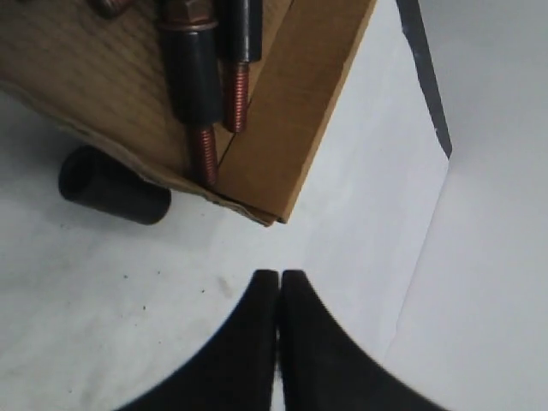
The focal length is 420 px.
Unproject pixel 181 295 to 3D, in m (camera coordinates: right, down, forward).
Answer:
(-0.045, 0.052, 0.204)

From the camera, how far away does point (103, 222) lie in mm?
157

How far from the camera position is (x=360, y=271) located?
1.427ft

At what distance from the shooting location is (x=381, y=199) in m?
0.43

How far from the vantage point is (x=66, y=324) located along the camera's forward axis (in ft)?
0.51

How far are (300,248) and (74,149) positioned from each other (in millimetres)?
192

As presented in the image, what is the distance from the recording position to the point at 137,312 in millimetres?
183

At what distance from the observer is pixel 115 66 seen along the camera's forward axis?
0.465ft

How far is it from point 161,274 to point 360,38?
140 millimetres

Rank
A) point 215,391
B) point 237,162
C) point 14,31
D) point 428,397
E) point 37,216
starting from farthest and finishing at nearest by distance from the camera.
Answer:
point 428,397 → point 237,162 → point 37,216 → point 14,31 → point 215,391

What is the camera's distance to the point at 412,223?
0.57 meters

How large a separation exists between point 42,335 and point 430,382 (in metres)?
0.60

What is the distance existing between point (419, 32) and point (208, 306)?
0.32 meters

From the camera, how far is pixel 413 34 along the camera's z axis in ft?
1.26

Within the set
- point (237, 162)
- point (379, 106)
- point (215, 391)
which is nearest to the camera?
point (215, 391)

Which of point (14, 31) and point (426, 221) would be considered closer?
point (14, 31)

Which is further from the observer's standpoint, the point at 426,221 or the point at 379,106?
the point at 426,221

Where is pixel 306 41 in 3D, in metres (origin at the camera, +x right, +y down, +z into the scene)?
(0.015, -0.068, 0.197)

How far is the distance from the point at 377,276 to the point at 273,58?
14.00 inches

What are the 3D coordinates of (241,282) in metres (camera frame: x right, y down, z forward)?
(-0.019, 0.056, 0.248)

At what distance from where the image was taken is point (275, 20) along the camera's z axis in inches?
8.01

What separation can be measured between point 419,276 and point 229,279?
49.7 centimetres

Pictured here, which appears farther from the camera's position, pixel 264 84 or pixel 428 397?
pixel 428 397
